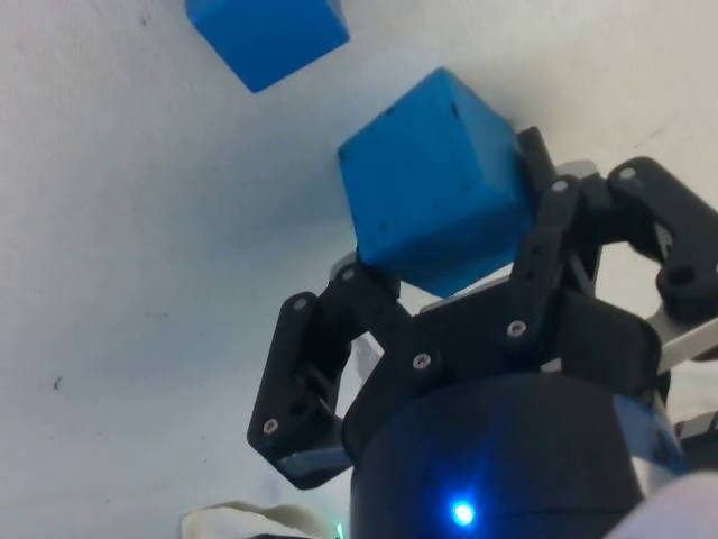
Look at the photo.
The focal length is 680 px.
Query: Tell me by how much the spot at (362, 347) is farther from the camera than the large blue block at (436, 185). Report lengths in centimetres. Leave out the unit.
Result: 18.8
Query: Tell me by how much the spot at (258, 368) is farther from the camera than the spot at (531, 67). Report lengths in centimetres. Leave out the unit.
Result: 15.4
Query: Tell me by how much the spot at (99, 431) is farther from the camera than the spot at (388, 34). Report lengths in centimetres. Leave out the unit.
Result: 20.6
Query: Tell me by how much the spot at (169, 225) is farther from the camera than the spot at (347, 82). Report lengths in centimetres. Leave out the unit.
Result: 4.2
